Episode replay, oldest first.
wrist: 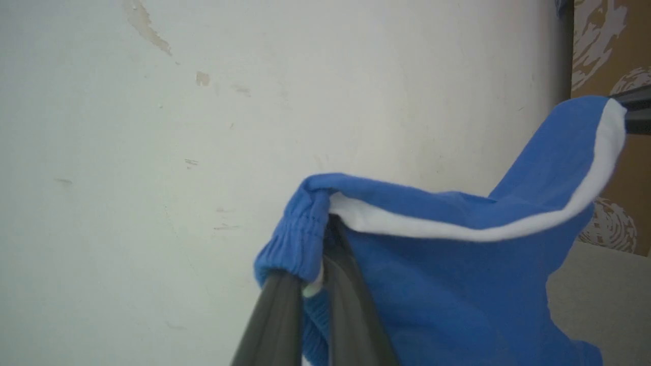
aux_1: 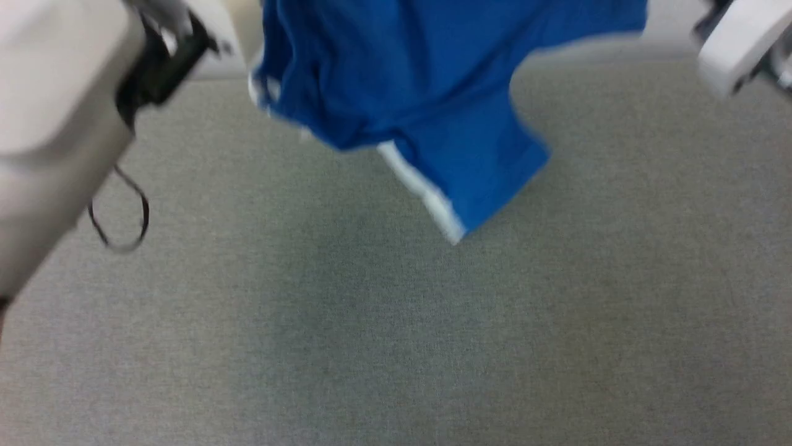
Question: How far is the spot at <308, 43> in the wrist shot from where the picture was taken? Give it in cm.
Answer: 32.8 cm.

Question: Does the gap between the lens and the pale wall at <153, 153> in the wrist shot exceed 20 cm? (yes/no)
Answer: Yes.

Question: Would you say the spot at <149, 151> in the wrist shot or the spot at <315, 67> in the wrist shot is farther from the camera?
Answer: The spot at <315, 67> in the wrist shot.

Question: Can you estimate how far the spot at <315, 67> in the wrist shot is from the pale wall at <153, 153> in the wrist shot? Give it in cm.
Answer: 22.4 cm.

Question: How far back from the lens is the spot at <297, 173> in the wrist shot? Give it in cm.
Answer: 35.4 cm.

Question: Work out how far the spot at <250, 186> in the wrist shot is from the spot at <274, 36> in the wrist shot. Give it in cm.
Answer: 18.9 cm.

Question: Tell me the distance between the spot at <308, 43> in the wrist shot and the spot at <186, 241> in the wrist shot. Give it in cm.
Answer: 29.2 cm.

